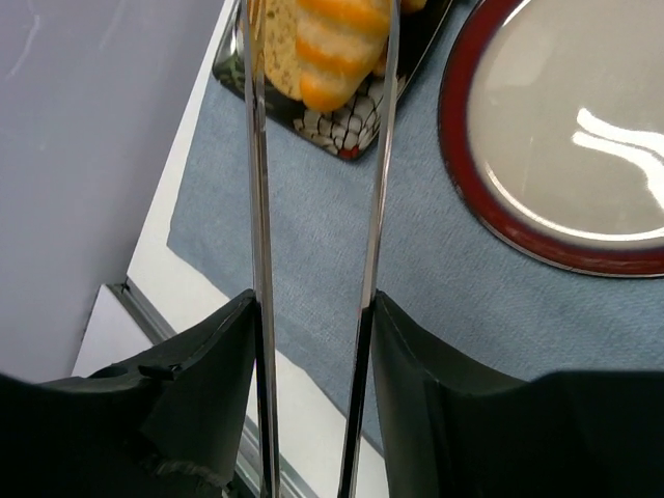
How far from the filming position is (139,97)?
430 millimetres

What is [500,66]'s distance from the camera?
25.4 cm

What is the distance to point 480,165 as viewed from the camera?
0.858ft

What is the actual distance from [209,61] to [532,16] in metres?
0.303

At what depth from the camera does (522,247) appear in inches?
9.55

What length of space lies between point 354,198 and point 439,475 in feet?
0.859

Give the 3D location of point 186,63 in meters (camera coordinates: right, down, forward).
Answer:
(-0.161, -0.210, 0.443)

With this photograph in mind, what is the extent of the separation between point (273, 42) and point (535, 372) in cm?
29.3

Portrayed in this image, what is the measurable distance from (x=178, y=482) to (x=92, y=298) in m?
0.541

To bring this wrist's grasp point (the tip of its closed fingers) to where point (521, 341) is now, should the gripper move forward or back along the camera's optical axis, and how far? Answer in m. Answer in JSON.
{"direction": "forward", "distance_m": 0.107}

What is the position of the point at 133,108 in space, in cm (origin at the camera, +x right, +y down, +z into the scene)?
(-21.4, -15.8, 43.3)

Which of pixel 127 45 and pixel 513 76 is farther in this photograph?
pixel 127 45

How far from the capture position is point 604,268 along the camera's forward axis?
0.222m

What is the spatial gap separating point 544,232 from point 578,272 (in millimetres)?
29

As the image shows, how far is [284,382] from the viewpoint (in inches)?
14.60

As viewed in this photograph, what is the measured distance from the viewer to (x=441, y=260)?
282mm

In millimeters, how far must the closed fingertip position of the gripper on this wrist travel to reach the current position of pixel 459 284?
157

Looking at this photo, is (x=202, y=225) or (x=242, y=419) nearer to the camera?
(x=242, y=419)

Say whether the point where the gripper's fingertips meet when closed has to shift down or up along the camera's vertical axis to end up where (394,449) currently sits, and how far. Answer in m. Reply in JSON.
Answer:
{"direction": "down", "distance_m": 0.029}

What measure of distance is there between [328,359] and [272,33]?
256 mm

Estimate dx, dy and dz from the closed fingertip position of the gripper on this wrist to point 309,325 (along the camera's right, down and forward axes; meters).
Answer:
(-0.013, 0.042, 0.193)

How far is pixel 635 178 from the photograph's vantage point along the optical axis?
0.722 ft

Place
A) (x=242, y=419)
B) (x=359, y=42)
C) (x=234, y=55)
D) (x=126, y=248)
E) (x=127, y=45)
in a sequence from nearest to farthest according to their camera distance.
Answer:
(x=242, y=419)
(x=359, y=42)
(x=234, y=55)
(x=127, y=45)
(x=126, y=248)

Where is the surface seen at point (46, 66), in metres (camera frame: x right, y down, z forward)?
(-0.257, -0.169, 0.361)

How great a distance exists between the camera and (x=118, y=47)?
39.0cm

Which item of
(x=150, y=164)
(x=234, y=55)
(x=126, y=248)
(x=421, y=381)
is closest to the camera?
(x=421, y=381)

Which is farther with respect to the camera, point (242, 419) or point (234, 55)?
point (234, 55)
